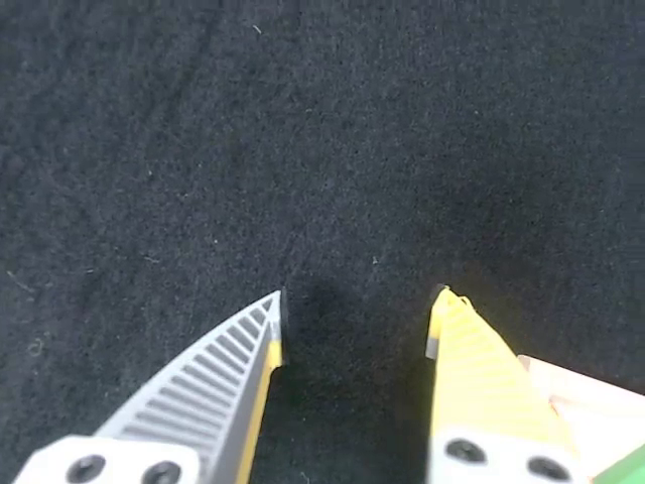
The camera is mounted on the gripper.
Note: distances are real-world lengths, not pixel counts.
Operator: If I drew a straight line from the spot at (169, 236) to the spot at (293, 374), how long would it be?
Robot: 57 mm
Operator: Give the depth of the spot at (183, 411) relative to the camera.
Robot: 84 mm
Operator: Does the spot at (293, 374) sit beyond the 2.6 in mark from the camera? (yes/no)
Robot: yes
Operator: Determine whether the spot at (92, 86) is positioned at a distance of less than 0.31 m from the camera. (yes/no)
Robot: yes
